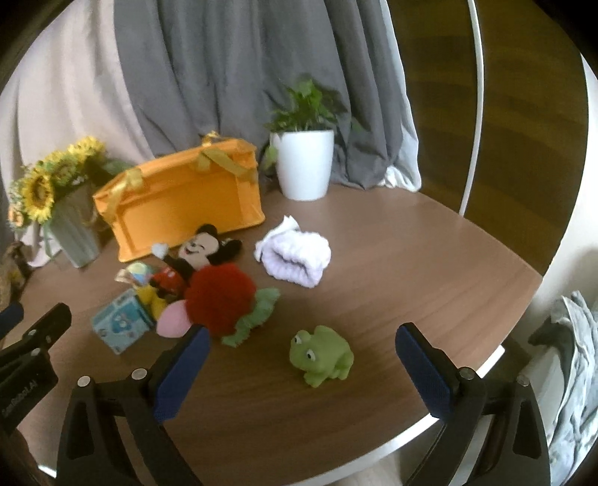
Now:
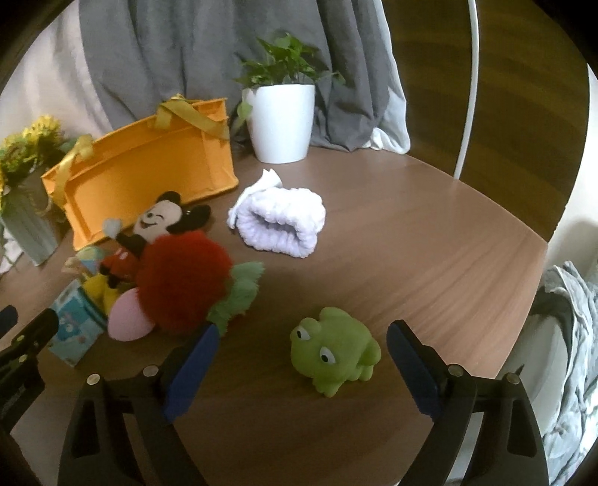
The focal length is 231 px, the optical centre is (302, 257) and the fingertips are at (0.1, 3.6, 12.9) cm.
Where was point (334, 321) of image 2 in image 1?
[321, 334]
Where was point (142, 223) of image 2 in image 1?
[186, 250]
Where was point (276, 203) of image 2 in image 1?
[292, 245]
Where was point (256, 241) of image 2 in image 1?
[275, 272]
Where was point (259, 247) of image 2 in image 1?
[278, 277]
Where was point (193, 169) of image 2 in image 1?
[227, 206]
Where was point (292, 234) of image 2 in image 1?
[303, 269]
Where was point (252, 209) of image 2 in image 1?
[273, 249]
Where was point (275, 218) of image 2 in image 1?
[290, 257]
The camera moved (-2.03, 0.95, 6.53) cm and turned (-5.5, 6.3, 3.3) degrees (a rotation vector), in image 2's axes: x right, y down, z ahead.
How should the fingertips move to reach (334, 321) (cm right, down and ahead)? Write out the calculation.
Same point in image 1: (321, 334)
Lens distortion: small
Corrected for the turn = (321, 334) rotated by (5.5, -6.3, -3.3) degrees = (299, 309)
Parallax in x = 299 − 334 = -35 px
Pixels from centre = 299 − 302 = -3 px
Depth = (focal length × move right − pixels from centre × move ahead) ÷ parallax = (231 × (-2.03) − (-3) × 6.53) ÷ (-35) = (-468.93 − (-19.59)) ÷ (-35) = -449.34 ÷ (-35) = 12.8 cm
Right of the camera ≈ 1.8 cm
Down from the camera ≈ 3.7 cm
From the fingertips = (right, down, depth) − fingertips = (1.8, 3.7, 12.8) − (0.1, 3.6, 12.9) = (1.7, 0.1, -0.1) cm
Between the fingers? yes
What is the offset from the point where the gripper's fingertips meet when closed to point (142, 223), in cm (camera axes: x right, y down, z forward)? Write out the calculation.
Same point in image 1: (186, 250)
Lens distortion: too large to triangulate
Depth ≈ 19.4 cm
Right of the camera ≈ -16.5 cm
Down from the camera ≈ -3.5 cm
From the fingertips = (right, down, depth) − fingertips = (-16.5, -3.5, 19.4) − (0.1, 3.6, 12.9) = (-16.6, -7.1, 6.5) cm
Between the fingers? no
